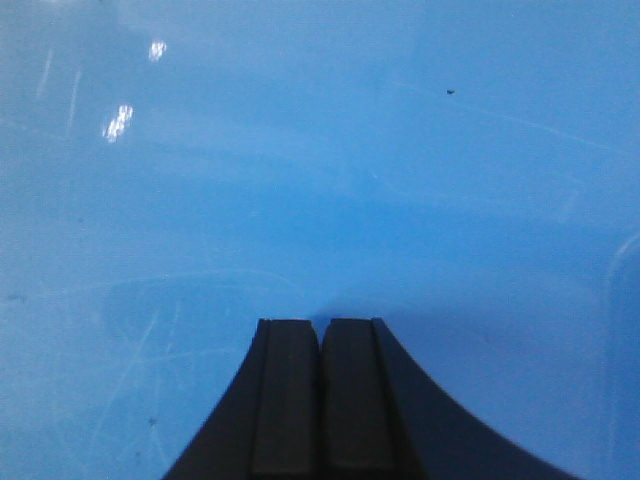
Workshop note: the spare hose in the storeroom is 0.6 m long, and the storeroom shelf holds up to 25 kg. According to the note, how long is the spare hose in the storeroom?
The note says the spare hose is 0.6 m long.

Estimate depth: the spot seen at x=299, y=150. Measure in centimetres. Roughly is fine. Just the number.
15

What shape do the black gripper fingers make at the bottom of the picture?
Together they form a wedge that is wide at the bottom and narrows to a flat top.

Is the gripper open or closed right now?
Closed, or very nearly so

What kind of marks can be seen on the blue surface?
Pale scratches and small dark specks

